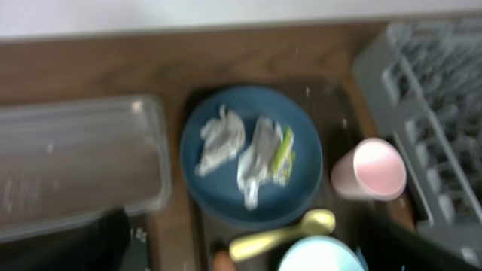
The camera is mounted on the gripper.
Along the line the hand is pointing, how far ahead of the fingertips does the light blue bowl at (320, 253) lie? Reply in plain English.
In the gripper's forward direction, the gap from the tips to the light blue bowl at (320, 253) measures 15.3 centimetres.
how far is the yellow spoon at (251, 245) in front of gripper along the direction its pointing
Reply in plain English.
The remaining forward travel before the fingers are even with the yellow spoon at (251, 245) is 16.3 centimetres.
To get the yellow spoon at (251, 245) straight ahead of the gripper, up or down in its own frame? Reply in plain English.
To aim directly at the yellow spoon at (251, 245), the end effector must shift, in its own frame, down.
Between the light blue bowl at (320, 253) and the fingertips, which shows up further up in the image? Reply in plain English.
In the image, the fingertips appear further up.
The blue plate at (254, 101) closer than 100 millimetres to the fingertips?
nope
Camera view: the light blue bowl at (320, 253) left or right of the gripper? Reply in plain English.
Relative to my fingers, the light blue bowl at (320, 253) is on my right.
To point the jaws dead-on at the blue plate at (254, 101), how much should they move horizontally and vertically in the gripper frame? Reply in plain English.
To center the blue plate at (254, 101) on the tool axis, the gripper moves 1.9 centimetres right and 4.9 centimetres down.
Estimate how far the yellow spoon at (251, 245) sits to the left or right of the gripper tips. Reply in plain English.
For the fingers to line up with the yellow spoon at (251, 245), the hand should shift 1.3 centimetres right.
